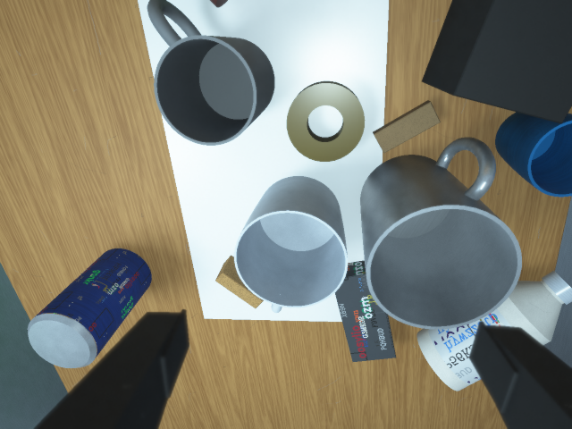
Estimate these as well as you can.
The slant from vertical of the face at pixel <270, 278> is 2 deg.
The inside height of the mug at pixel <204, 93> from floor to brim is 8.8 cm.
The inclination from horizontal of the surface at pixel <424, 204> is 90 deg.
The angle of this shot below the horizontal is 64 deg.
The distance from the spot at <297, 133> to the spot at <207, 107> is 8.6 cm.
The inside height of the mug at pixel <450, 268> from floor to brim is 12.5 cm.
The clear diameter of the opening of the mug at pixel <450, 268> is 9.4 cm.
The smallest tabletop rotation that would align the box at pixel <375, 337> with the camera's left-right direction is 75 deg.
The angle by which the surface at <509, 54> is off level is 0 deg.
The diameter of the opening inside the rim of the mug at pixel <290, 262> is 9.0 cm.
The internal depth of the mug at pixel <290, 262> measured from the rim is 8.8 cm.
